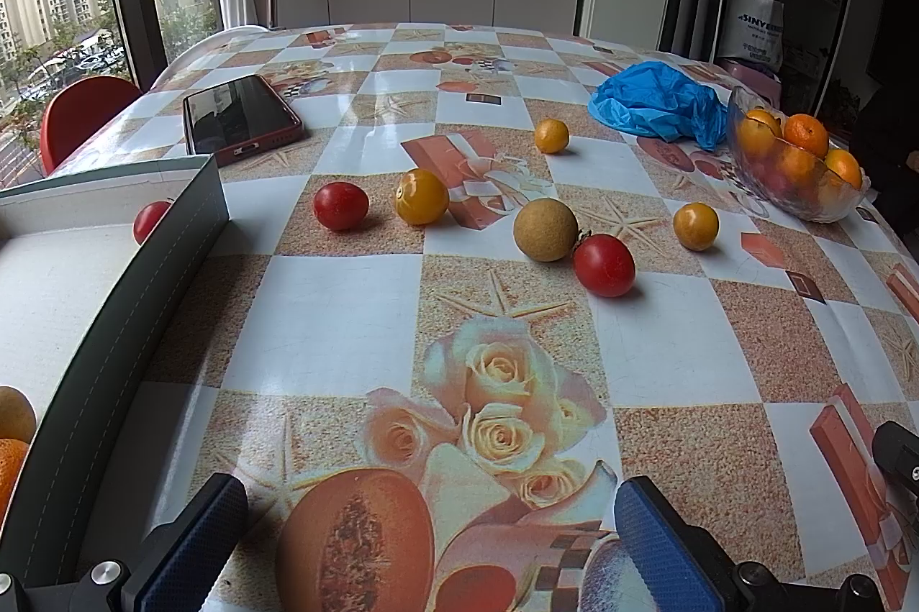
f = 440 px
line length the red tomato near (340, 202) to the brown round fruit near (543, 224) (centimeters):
8.0
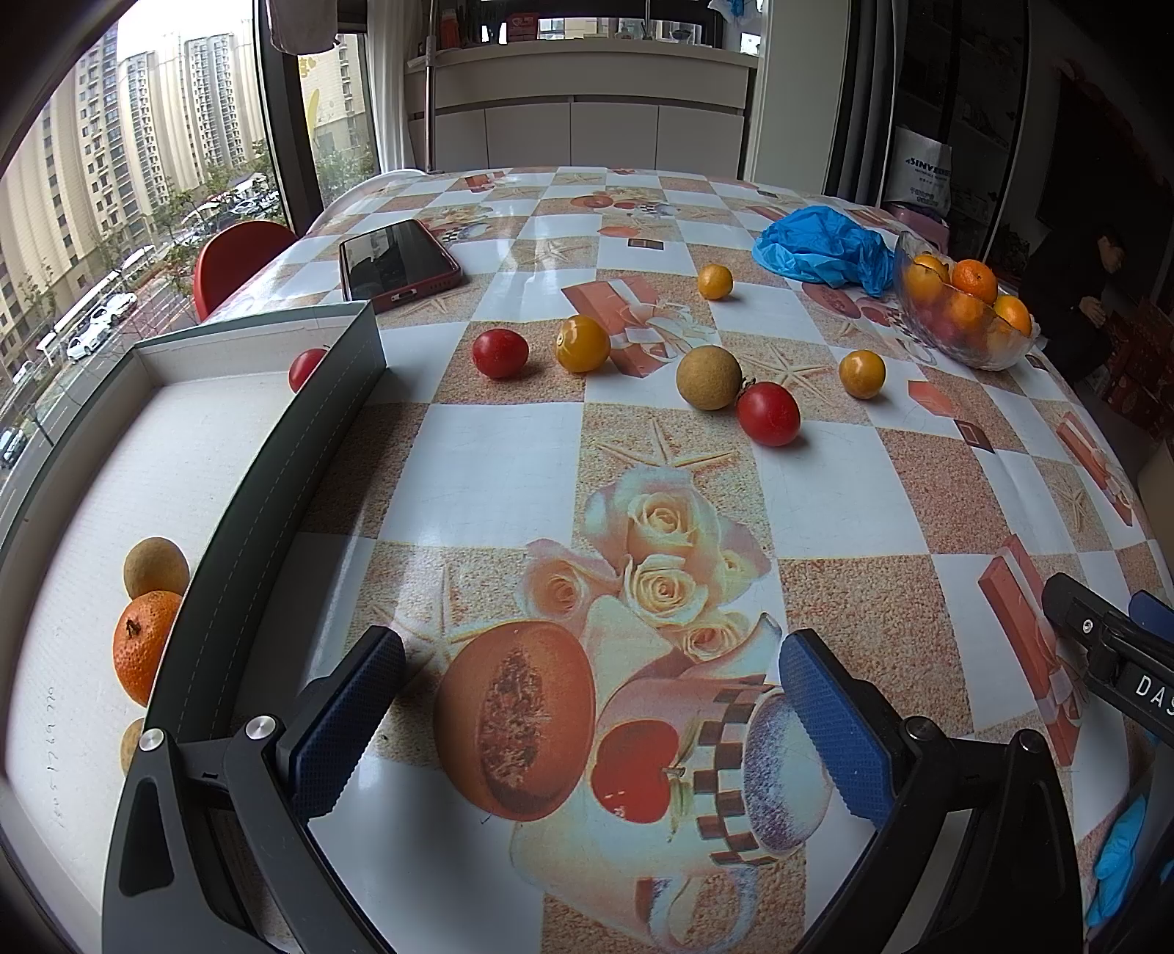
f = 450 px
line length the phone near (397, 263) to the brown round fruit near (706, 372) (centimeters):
22.7
